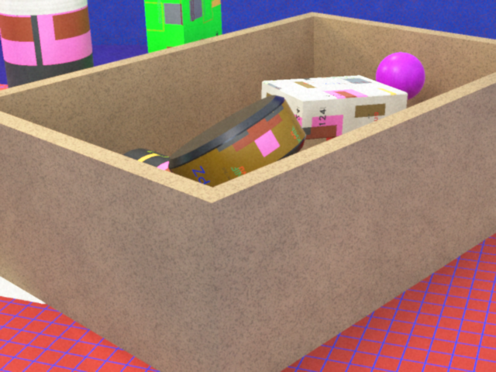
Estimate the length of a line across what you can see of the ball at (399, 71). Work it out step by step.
True span ~ 3.8 cm
Endpoints: (382, 61), (423, 85)
Apparent span = sqrt((423 - 382)**2 + (85 - 61)**2) = 48 px
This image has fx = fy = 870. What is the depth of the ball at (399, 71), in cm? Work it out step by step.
Depth = focal length * true span / apparent span = 870 * 3.8 / 48 = 68.9 cm
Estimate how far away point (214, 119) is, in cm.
75.5
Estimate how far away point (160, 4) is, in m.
0.778
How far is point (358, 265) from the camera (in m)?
0.524
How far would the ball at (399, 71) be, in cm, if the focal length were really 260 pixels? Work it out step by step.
Depth = focal length * true span / apparent span = 260 * 3.8 / 48 = 20.6 cm
